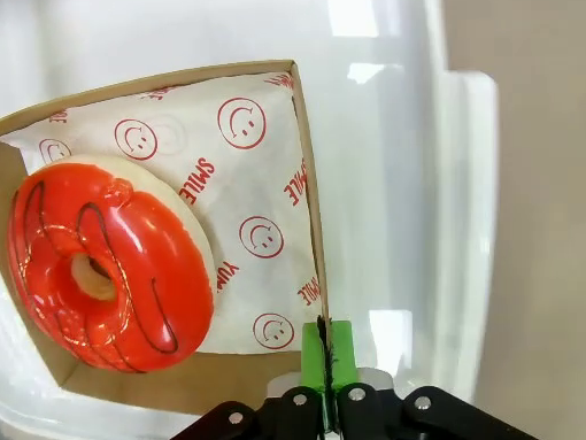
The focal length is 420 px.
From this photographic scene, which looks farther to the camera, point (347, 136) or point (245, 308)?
point (245, 308)

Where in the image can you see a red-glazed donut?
(108, 275)

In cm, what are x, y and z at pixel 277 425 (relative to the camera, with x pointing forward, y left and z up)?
(9.1, 0.4, -4.9)

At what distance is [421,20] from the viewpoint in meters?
0.119

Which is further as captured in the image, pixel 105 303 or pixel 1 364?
pixel 1 364

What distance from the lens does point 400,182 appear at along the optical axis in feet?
0.485

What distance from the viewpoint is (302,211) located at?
0.512ft

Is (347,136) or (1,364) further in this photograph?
(1,364)

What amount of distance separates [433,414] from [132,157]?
13.7 cm

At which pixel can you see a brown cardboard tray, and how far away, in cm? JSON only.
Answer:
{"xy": [310, 210], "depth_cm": 14.1}

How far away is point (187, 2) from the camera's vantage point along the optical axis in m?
0.130

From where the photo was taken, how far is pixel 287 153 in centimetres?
14.8

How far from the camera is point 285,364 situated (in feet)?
0.594

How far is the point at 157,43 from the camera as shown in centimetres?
13.6

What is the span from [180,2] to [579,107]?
6.30 inches

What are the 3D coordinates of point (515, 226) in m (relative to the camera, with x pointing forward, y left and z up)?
(0.160, -0.095, -0.003)

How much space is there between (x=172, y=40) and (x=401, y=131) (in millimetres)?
88

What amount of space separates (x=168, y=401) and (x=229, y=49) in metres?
0.156

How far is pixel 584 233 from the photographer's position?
159mm
